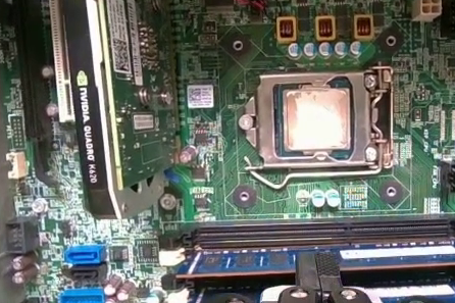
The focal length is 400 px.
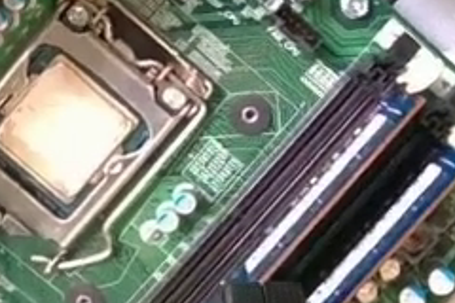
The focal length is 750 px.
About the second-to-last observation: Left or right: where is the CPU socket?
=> right
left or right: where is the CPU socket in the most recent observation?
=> left
